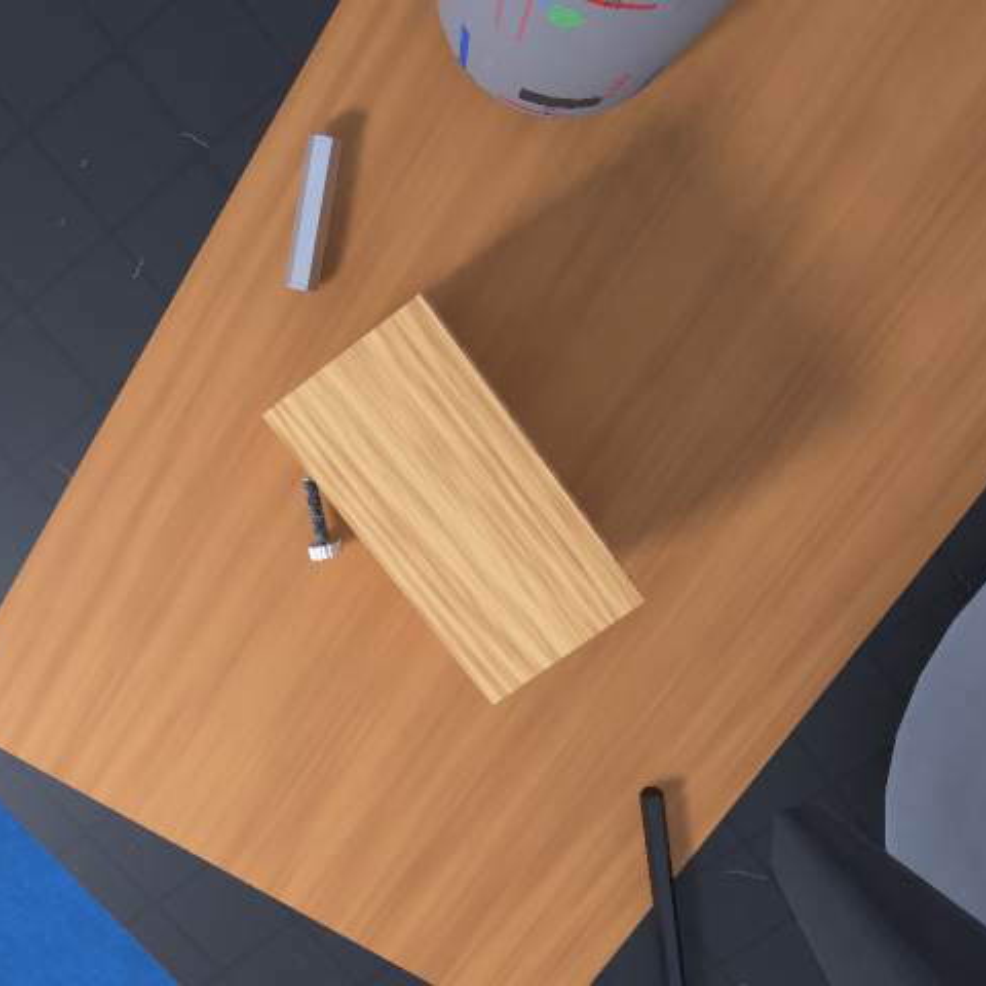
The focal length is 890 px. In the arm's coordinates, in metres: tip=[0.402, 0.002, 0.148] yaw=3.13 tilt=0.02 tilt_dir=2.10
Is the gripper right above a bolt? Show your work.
Bolt: pixel (323, 541)
Going straight down, the gripper lands at: (403, 537)
Gap right in the picture ≈ -0.025 m
Gap up in the picture ≈ -0.014 m
Picture right, in the arm's axes = (cos(yaw), sin(yaw)) = (cos(3.13), sin(3.13)) = (-1.000, 0.012)
Picture up, in the arm's axes = (-sin(yaw), cos(yaw)) = (-0.012, -1.000)
Move = gap right * picture right + gap up * picture up = -0.025 * (-1.000, 0.012) + (-0.014) * (-0.012, -1.000) = (0.025, 0.014) m
Target = tip + move = (0.402, 0.002) + (0.025, 0.014) = (0.427, 0.016) m
Distance to move = sqrt(0.025^2 + 0.014^2) = 0.029 m
Lined up (within 0.02 m)? 0.029 >= 0.02, so no
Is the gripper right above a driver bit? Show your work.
Driver bit: pixel (313, 212)
Going straight down, the gripper lands at: (403, 537)
Gap right in the picture ≈ -0.024 m
Gap up in the picture ≈ 0.076 m
Picture right, in the arm's axes = (cos(yaw), sin(yaw)) = (cos(3.13), sin(3.13)) = (-1.000, 0.012)
Picture up, in the arm's axes = (-sin(yaw), cos(yaw)) = (-0.012, -1.000)
Move = gap right * picture right + gap up * picture up = -0.024 * (-1.000, 0.012) + 0.076 * (-0.012, -1.000) = (0.023, -0.076) m
Target = tip + move = (0.402, 0.002) + (0.023, -0.076) = (0.425, -0.074) m
Distance to move = sqrt(0.023^2 + (-0.076)^2) = 0.079 m
Lined up (within 0.02 m)? 0.079 >= 0.02, so no
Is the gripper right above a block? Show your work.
Block: pixel (454, 500)
Going straight down, the gripper lands at: (403, 537)
Gap right in the picture ≈ 0.012 m
Gap up in the picture ≈ 0.008 m
Picture right, in the arm's axes = (cos(yaw), sin(yaw)) = (cos(3.13), sin(3.13)) = (-1.000, 0.012)
Picture up, in the arm's axes = (-sin(yaw), cos(yaw)) = (-0.012, -1.000)
Move = gap right * picture right + gap up * picture up = 0.012 * (-1.000, 0.012) + 0.008 * (-0.012, -1.000) = (-0.012, -0.008) m
Target = tip + move = (0.402, 0.002) + (-0.012, -0.008) = (0.390, -0.006) m
Distance to move = sqrt((-0.012)^2 + (-0.008)^2) = 0.014 m
Lined up (within 0.02 m)? 0.014 < 0.02, so yes
